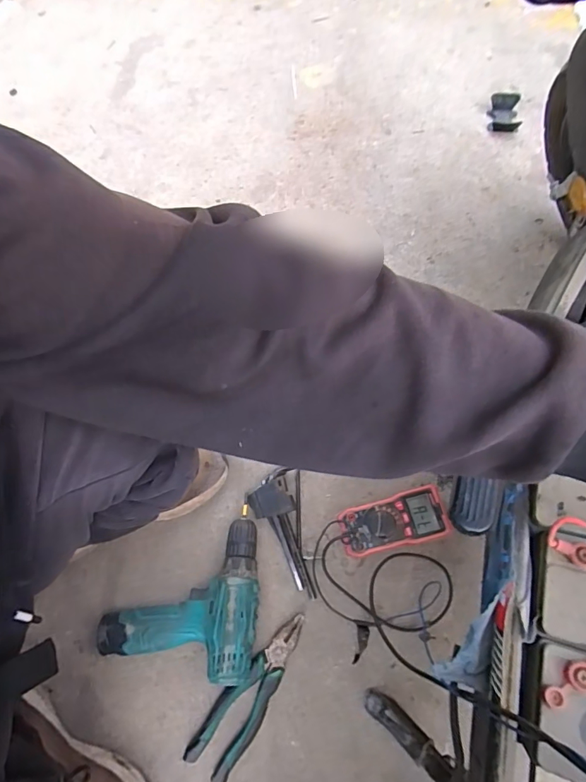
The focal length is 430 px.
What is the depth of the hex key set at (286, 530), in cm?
59.8
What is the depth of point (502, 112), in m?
0.899
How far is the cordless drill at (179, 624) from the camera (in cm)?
56.4
